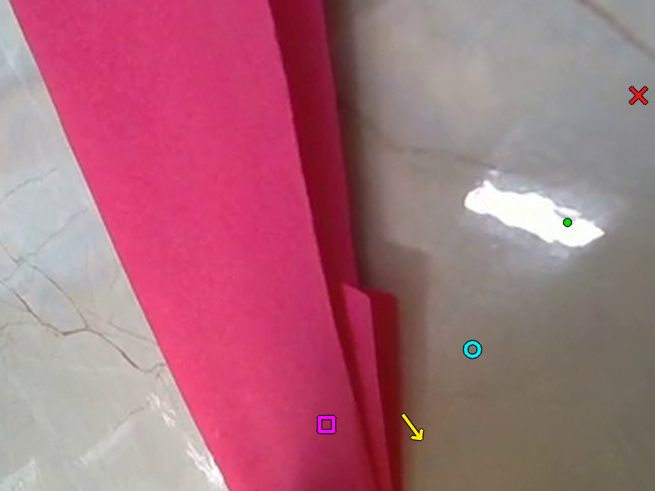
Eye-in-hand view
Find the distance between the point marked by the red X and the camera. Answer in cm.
4.8
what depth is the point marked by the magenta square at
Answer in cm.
7.6
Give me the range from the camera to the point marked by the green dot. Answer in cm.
5.4
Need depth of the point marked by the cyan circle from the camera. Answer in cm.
6.4
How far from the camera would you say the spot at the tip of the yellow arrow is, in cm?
7.2
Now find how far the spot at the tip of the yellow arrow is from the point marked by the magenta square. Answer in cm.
1.0
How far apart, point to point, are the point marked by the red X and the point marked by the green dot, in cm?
1.0
